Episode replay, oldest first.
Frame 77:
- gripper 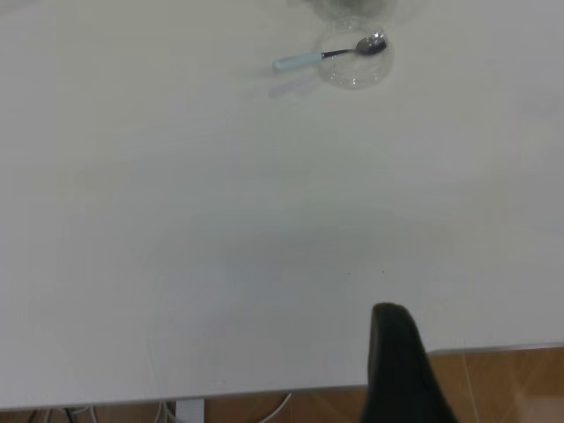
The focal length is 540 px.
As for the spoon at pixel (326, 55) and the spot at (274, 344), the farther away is the spoon at pixel (326, 55).
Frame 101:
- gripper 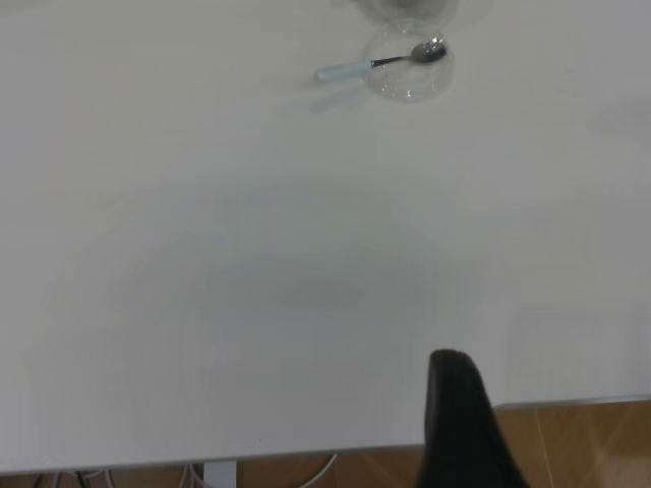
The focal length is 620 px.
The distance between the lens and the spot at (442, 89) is 580 millimeters.
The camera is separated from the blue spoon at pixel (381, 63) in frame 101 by 589 millimeters.
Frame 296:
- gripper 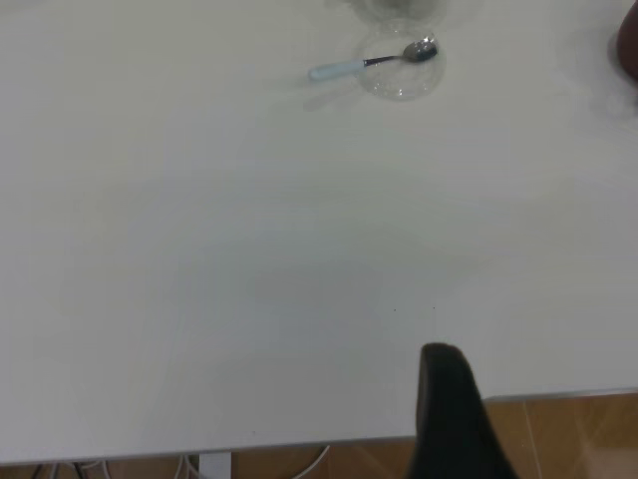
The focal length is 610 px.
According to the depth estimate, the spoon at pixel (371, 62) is 591 millimeters from the camera.
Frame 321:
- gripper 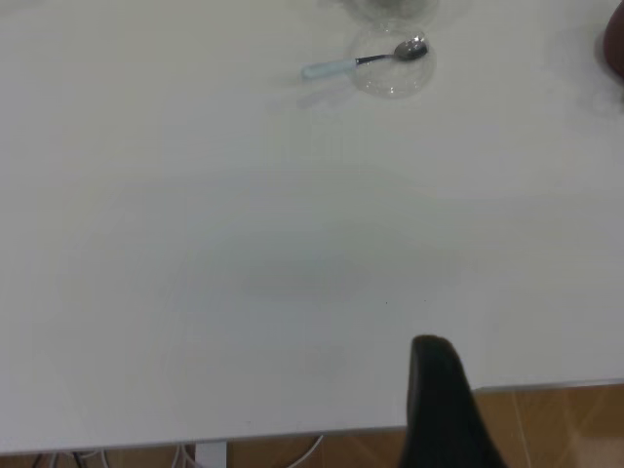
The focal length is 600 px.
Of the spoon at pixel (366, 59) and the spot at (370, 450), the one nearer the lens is the spoon at pixel (366, 59).
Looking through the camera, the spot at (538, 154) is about 546 millimeters away.
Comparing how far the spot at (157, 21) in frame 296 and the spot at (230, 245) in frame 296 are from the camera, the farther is the spot at (157, 21) in frame 296.
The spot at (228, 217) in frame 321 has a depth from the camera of 521 millimeters.
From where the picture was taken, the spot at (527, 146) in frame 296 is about 551 millimeters away.
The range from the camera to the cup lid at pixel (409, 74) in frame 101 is 588 millimeters.
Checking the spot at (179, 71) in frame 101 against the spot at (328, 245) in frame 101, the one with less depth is the spot at (328, 245) in frame 101.
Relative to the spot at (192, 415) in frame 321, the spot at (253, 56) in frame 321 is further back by 149 millimeters.
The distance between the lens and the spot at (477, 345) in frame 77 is 457 millimeters.
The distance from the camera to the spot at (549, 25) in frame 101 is 611 millimeters.
